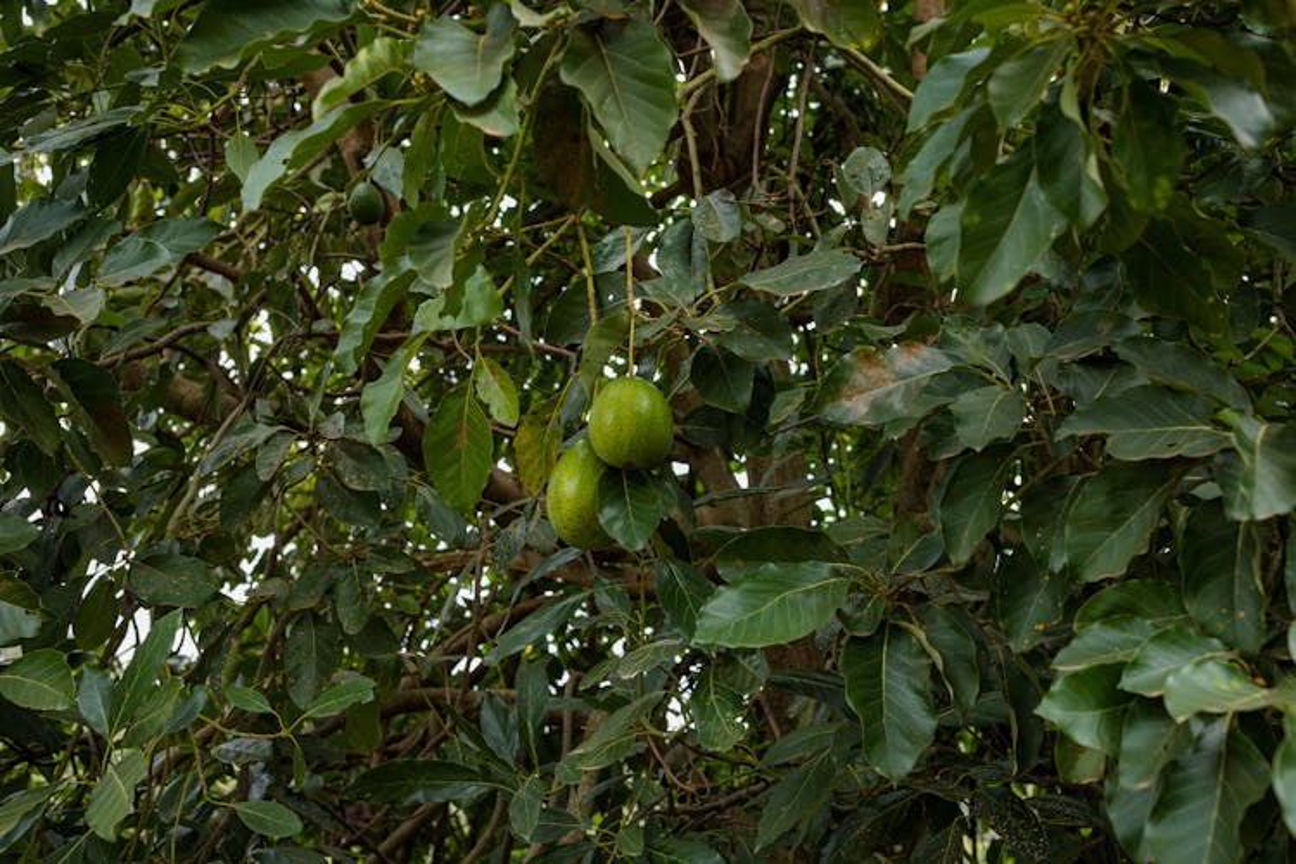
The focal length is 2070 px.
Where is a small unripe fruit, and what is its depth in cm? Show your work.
Pixel: (578, 496)
Edge pixels: (574, 443), (579, 546)
Span in pixels = sqrt((579 - 574)**2 + (546 - 443)**2) = 103 px
Real span ~ 10.4 cm
Distance from the camera = focal length * real span / span in pixels = 2070 * 10.4 / 103 = 209.0 cm
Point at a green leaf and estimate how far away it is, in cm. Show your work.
Pixel: (1148, 424)
Edge pixels: (1063, 420), (1224, 434)
Span in pixels = sqrt((1224 - 1063)**2 + (434 - 420)**2) = 162 px
Real span ~ 14.4 cm
Distance from the camera = focal length * real span / span in pixels = 2070 * 14.4 / 162 = 184.0 cm
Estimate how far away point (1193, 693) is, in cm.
163.4
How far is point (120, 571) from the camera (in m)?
2.721
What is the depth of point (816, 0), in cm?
192.2
